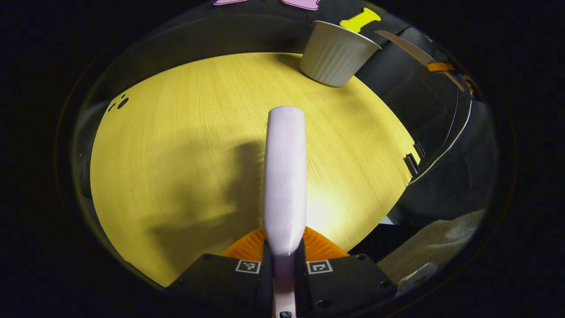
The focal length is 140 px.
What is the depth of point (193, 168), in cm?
17.8
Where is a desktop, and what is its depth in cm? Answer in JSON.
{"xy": [185, 146], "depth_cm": 18.4}
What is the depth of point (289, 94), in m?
0.260
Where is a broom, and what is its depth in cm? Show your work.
Position in the image: (285, 177)
Edges: (262, 211), (306, 212)
Apparent size = √((306 − 262)² + (212 − 211)²) = 44 px
True size ≈ 3.3 cm
Depth = focal length × true size ÷ apparent size = 140 × 3.3 ÷ 44 = 10.5 cm
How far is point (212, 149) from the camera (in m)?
0.195
